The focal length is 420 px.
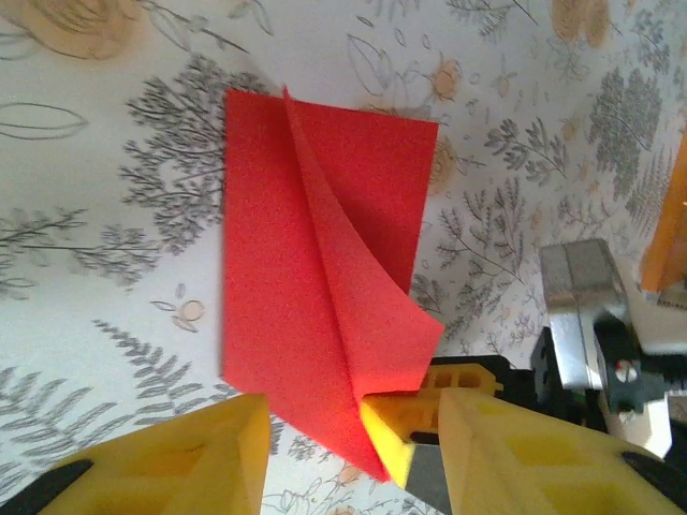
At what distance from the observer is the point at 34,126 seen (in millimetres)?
100

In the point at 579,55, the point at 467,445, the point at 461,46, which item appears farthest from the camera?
the point at 579,55

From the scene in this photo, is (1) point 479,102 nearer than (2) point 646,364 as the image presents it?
No

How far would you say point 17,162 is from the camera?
100 millimetres

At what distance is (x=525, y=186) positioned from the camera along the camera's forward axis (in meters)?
0.26

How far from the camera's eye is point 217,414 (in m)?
0.08

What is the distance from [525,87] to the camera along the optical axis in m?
0.23

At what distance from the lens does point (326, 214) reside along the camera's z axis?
152 mm

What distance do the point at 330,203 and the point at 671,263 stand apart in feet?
1.75

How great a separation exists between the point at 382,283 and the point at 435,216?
6.4cm

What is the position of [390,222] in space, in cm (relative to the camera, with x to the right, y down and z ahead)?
(1.9, -1.5, 18.1)

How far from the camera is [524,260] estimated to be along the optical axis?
0.28m

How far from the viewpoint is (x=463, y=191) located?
0.22 metres

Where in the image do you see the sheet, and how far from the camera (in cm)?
[311,269], 16.3 cm

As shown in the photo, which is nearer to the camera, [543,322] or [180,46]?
[180,46]

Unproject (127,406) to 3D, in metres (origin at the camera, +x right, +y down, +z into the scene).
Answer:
(-0.071, 0.048, 0.133)

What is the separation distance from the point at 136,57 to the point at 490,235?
0.660 ft

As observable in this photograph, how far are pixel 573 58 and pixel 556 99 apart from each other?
28 mm
